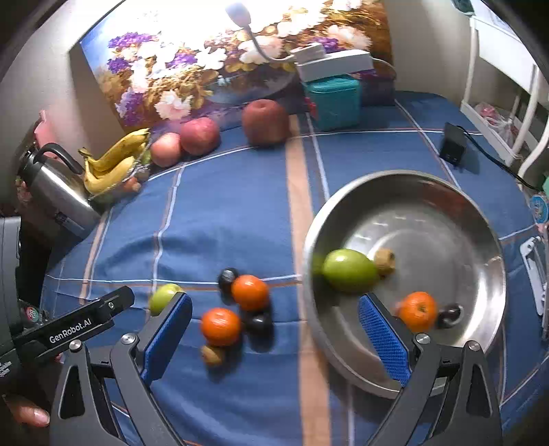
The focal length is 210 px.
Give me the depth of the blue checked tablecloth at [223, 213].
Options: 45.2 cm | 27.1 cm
27.1 cm

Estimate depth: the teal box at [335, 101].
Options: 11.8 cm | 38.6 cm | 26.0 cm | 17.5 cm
26.0 cm

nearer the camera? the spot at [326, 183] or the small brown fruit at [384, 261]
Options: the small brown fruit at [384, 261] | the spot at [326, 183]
the small brown fruit at [384, 261]

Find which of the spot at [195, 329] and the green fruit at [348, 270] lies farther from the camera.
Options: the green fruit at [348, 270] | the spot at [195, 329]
the spot at [195, 329]

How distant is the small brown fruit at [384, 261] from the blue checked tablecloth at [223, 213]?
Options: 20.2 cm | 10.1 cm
20.2 cm

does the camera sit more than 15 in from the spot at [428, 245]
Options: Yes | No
No

